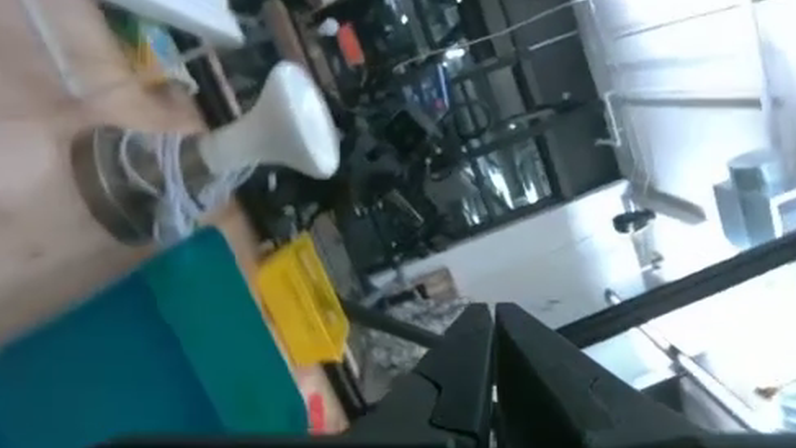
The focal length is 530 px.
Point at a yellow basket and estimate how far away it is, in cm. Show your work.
Position in the image: (298, 293)
Edge pixels: (278, 250), (326, 360)
Size in the image = √((326 − 278)² + (360 − 250)²) = 120 px
Actual size ≈ 14.7 cm
Distance = focal length × actual size / size in the image = 530 × 14.7 / 120 = 64.9 cm
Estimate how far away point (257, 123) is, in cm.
39.9
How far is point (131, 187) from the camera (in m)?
0.401
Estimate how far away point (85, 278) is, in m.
0.347
